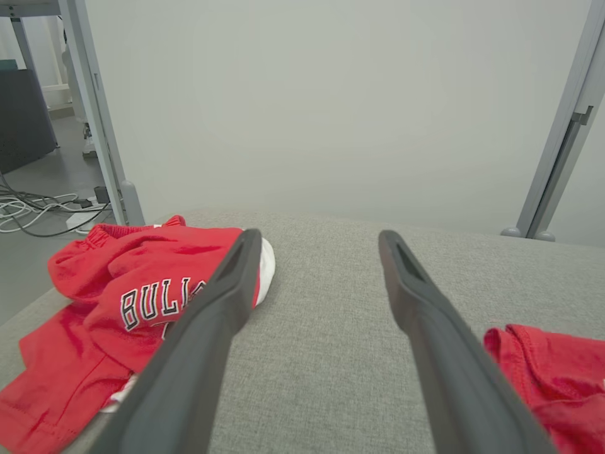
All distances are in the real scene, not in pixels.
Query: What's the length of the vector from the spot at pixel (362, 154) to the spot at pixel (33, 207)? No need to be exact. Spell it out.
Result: fifty inches
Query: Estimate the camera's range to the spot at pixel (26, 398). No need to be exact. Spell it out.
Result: seven inches
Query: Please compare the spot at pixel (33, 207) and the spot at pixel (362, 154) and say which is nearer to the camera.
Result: the spot at pixel (362, 154)
